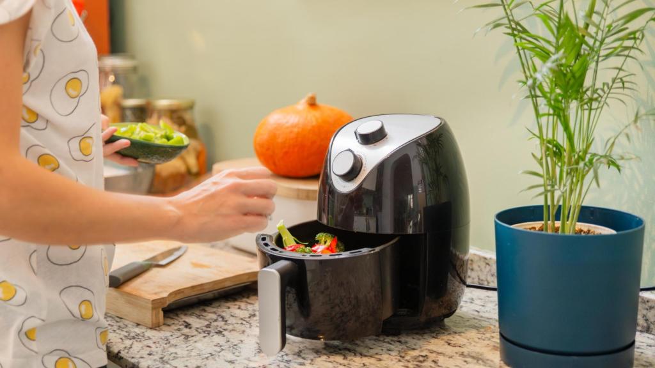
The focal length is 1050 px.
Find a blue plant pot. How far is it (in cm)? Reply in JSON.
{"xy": [568, 291], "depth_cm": 125.9}
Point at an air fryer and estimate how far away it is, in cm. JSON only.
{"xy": [378, 234], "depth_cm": 144.9}
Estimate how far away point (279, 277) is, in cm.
129.6
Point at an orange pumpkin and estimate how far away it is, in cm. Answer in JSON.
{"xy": [297, 137], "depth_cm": 176.1}
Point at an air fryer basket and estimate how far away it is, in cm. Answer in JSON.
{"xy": [332, 283], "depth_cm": 134.9}
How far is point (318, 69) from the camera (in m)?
1.976
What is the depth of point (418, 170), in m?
1.373
